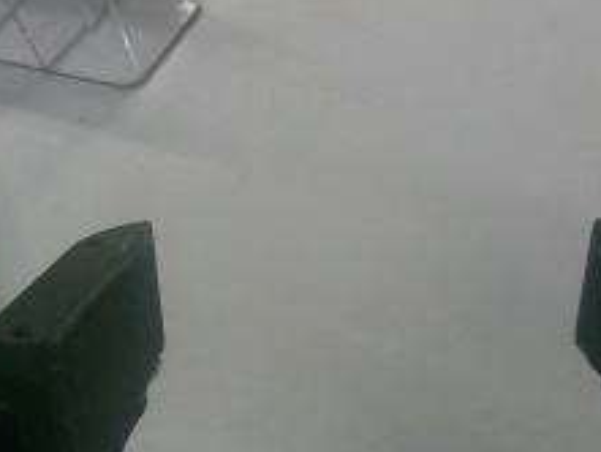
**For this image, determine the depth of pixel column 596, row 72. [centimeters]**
21.2 cm

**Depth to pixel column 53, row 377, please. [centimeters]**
6.8 cm

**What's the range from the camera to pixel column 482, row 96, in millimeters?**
212 mm

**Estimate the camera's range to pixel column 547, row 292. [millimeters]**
162 mm

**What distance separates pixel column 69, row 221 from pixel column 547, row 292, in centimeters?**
15.1 cm

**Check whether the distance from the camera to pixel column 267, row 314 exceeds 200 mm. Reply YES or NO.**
NO

